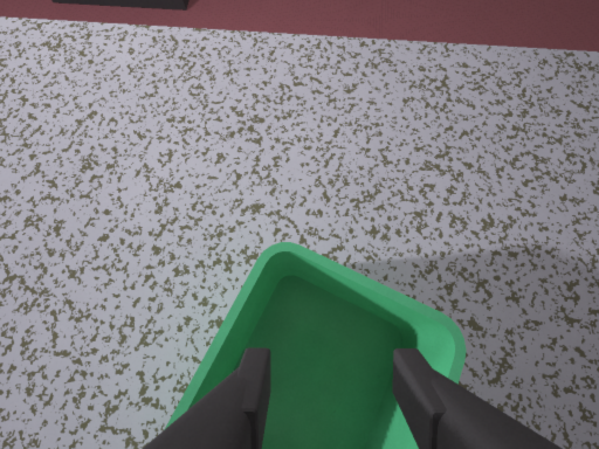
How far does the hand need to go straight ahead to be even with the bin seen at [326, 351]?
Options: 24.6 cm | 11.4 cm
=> 11.4 cm
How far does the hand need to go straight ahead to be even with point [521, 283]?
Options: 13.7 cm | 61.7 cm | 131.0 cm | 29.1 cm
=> 13.7 cm
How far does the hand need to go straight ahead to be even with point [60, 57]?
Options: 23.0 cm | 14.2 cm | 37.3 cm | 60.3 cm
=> 23.0 cm
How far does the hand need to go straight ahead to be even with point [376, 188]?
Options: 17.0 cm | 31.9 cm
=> 17.0 cm
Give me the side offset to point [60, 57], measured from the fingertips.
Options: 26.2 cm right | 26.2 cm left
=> 26.2 cm left
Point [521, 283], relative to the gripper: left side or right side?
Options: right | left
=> right
